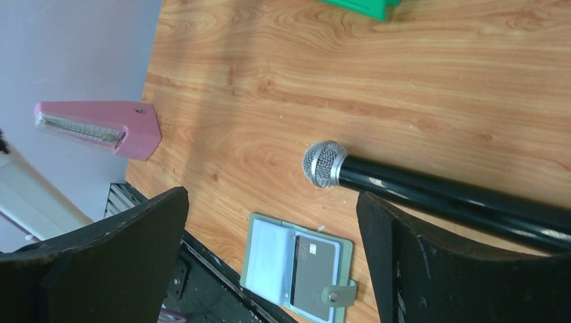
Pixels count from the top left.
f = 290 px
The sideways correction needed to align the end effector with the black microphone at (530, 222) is 18 cm right.
